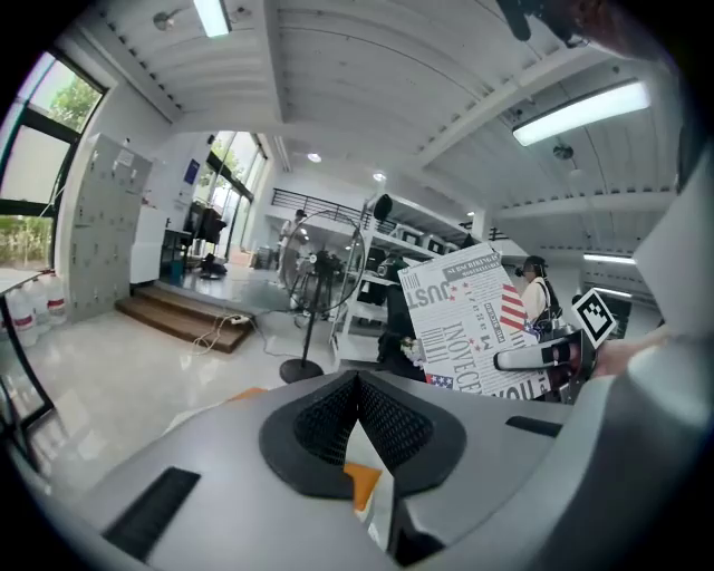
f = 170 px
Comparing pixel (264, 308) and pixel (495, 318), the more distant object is pixel (264, 308).
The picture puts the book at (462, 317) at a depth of 0.22 m.
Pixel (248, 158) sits 4.23 m from the camera.
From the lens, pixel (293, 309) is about 2.31 m away.
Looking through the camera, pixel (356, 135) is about 1.86 m away.
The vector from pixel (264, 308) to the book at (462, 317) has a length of 2.28 m.
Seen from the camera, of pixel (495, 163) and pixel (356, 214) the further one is pixel (356, 214).
